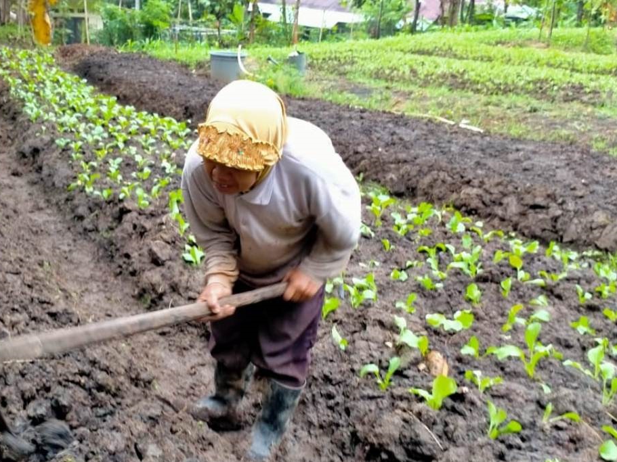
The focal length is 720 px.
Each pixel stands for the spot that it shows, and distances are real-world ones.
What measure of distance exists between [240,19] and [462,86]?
8820mm

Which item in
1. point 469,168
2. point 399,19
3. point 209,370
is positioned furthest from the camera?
point 399,19

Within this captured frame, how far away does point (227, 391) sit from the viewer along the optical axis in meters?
3.22

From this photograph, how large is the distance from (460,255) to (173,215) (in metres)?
2.13

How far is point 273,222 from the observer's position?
104 inches

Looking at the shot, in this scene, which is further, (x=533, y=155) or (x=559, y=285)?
(x=533, y=155)

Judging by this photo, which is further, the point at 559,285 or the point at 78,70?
the point at 78,70

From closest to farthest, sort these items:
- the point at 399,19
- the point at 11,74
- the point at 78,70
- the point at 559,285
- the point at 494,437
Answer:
1. the point at 494,437
2. the point at 559,285
3. the point at 11,74
4. the point at 78,70
5. the point at 399,19

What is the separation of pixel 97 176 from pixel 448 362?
387 centimetres

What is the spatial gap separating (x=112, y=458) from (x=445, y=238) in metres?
3.39

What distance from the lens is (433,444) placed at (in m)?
3.04

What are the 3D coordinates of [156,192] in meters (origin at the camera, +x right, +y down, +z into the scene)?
(-1.26, -0.32, 5.96)

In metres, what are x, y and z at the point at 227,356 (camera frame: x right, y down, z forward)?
(-0.35, 0.54, 3.06)

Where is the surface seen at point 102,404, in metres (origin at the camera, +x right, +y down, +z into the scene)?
(-0.92, 0.78, 3.22)

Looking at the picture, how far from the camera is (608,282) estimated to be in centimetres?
491

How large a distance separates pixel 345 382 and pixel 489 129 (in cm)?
714

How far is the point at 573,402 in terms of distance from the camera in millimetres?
3275

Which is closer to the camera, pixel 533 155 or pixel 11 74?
pixel 533 155

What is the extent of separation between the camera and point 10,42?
60.0 feet

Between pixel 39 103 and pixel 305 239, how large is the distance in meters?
7.86

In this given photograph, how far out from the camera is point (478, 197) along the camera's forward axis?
22.6 feet

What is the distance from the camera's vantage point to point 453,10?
25.6 meters

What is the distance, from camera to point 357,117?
10.2 metres
